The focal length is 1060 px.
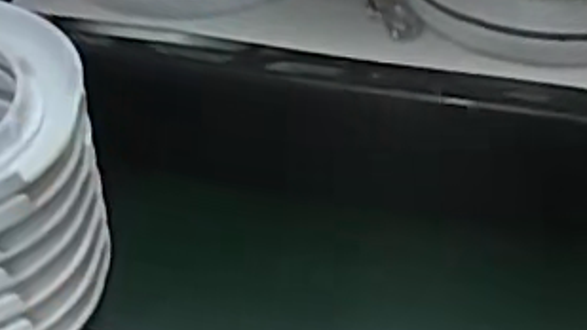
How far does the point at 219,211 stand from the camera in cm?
51.7

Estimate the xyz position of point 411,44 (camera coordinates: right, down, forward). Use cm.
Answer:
(5.1, -5.2, 46.3)

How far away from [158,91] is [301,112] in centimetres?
6.4

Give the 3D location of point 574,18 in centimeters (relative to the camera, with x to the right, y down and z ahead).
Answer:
(11.1, -5.8, 42.8)

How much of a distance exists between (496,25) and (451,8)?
0.023 meters

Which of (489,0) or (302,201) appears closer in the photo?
(489,0)

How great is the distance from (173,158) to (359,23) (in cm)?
10.8

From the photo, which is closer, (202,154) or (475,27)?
(475,27)

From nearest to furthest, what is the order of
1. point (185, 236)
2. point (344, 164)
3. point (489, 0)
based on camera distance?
point (489, 0), point (344, 164), point (185, 236)

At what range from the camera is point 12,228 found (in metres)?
0.373

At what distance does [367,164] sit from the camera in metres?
0.476

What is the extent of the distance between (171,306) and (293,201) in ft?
0.348

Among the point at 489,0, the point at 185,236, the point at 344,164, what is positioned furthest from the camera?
the point at 185,236

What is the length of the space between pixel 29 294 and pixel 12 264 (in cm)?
1.7

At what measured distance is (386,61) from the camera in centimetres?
45.4

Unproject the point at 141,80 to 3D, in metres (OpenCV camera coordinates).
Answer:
(-0.066, -0.037, 0.461)

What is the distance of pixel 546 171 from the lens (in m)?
0.452

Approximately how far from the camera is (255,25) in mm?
464

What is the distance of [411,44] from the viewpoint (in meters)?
0.463

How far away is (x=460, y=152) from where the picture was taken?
45.5 centimetres

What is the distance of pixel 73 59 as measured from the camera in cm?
41.6

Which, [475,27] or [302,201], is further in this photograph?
[302,201]

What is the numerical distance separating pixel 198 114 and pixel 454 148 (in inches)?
4.44
